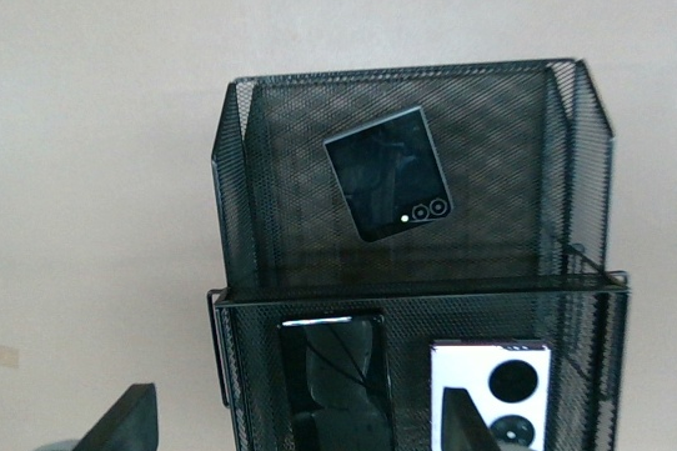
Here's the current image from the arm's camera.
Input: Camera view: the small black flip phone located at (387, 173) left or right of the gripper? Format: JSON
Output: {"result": "right"}
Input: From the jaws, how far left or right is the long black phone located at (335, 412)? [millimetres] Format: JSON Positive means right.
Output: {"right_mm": 12}
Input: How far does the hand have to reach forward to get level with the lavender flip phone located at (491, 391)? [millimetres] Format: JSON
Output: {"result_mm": 138}
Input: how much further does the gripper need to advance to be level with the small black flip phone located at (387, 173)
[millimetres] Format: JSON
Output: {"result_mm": 192}
